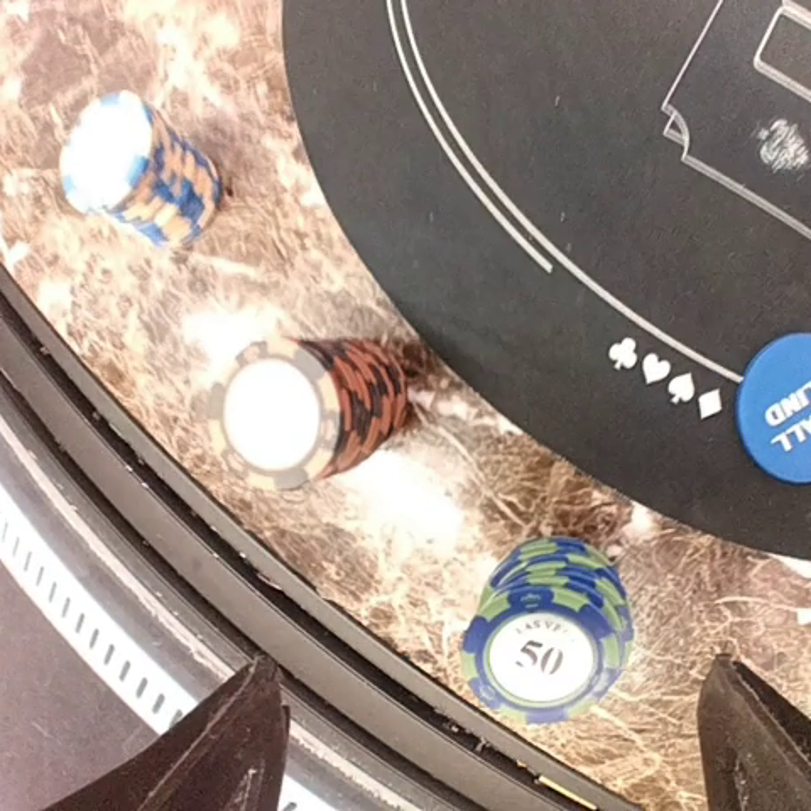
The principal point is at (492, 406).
What translation vector, in mm, points from the camera to the blue button disc? Axes: x right, y up, z backward.
[100, 2, -169]
